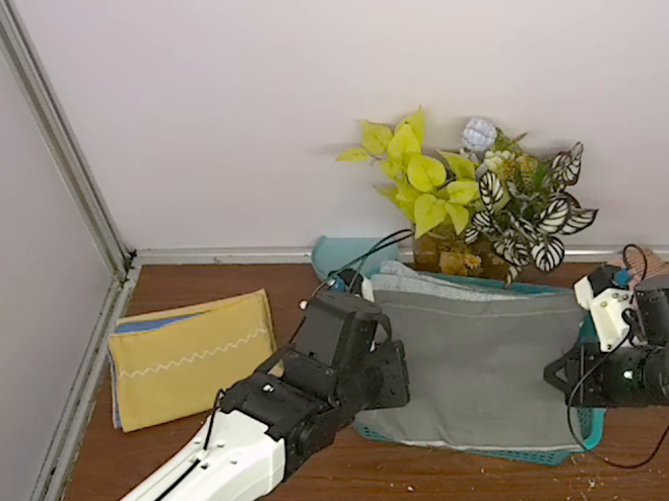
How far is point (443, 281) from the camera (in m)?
0.925
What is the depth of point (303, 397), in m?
0.615
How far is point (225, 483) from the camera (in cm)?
52.3
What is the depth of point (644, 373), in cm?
68.9
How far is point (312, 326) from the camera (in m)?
0.630
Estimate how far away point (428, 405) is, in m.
0.833
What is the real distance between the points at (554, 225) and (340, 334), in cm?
43.0
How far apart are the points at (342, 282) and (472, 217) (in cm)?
25.6
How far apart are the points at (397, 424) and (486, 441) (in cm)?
10.2
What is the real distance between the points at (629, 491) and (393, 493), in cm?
30.8
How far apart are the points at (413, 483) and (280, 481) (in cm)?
39.7
